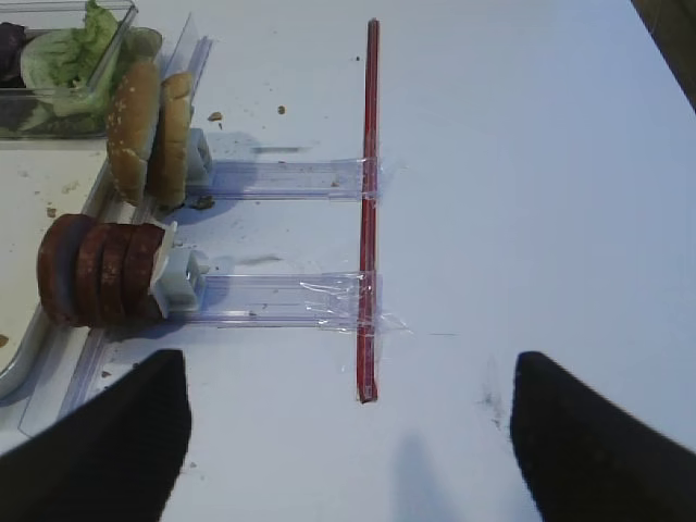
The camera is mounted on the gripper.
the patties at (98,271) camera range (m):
0.292
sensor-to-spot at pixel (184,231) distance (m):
0.382
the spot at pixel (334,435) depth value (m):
0.289
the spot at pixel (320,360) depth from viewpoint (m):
0.316
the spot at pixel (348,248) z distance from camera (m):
0.367
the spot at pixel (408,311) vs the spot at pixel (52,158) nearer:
spot at pixel (408,311)
